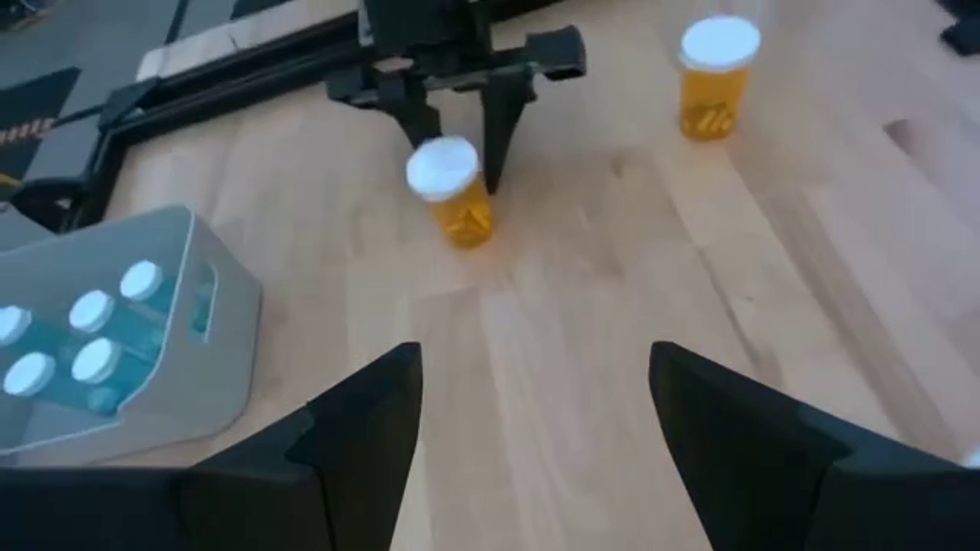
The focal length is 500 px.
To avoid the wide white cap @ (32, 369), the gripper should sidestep right.
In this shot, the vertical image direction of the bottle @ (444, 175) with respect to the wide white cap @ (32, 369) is up.
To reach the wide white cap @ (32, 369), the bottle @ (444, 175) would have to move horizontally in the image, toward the left.
